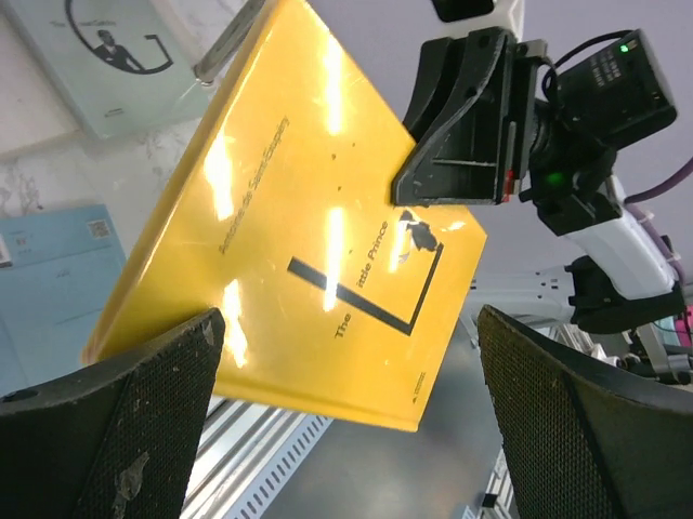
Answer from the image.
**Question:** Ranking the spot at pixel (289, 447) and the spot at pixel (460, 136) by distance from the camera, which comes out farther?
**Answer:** Looks like the spot at pixel (289, 447).

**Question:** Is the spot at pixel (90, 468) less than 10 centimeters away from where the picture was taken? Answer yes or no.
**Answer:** Yes.

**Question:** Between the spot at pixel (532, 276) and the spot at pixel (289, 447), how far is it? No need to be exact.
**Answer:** Somewhere around 40 centimeters.

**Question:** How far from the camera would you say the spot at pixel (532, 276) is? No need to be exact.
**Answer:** About 57 centimeters from the camera.

